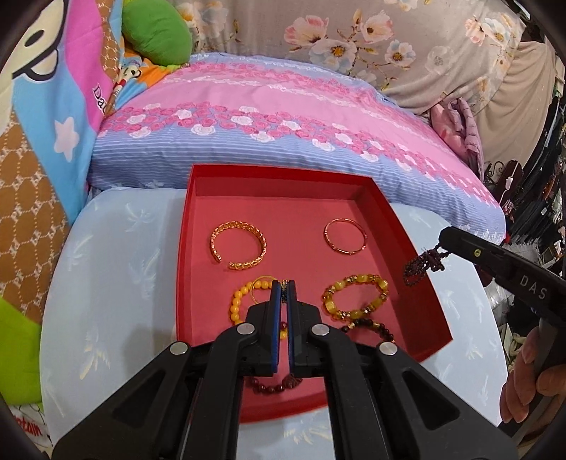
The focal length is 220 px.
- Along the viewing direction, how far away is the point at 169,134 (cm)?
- Roughly 26.6 cm.
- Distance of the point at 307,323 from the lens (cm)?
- Depth: 8.6 cm.
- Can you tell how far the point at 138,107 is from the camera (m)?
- Estimated at 0.306 m.
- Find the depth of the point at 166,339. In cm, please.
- Looks like 15.0 cm.
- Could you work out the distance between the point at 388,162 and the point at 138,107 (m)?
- Roughly 0.502 m in a straight line.
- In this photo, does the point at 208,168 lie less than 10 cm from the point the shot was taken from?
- No
